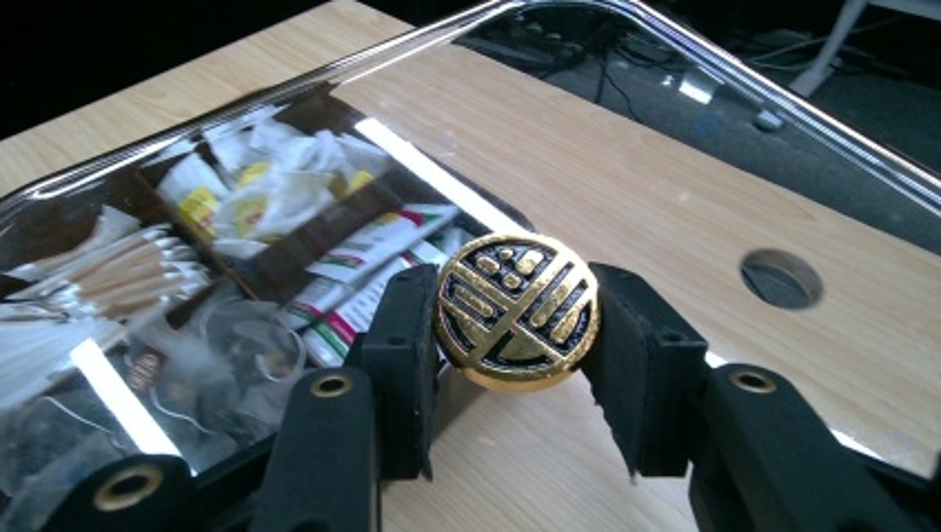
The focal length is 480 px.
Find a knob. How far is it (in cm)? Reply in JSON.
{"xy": [515, 311], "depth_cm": 9.2}
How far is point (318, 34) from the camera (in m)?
0.51
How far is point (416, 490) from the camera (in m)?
0.23
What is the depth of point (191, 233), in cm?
28.3
